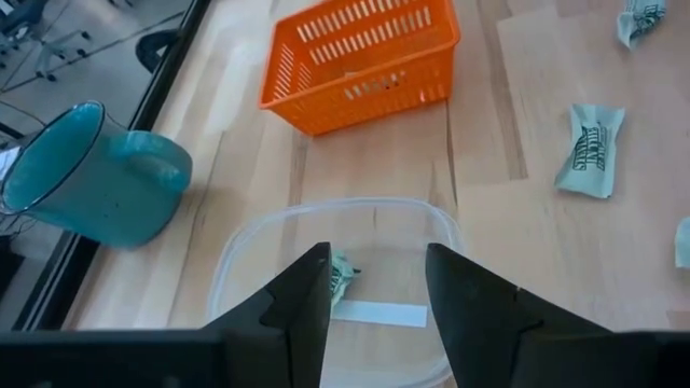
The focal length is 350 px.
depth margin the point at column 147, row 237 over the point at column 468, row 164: 9.0 centimetres
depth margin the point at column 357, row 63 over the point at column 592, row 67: 10.0 centimetres
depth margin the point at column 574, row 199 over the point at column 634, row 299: 3.3 centimetres
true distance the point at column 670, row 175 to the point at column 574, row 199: 4.7 centimetres
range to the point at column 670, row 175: 18.4 centimetres
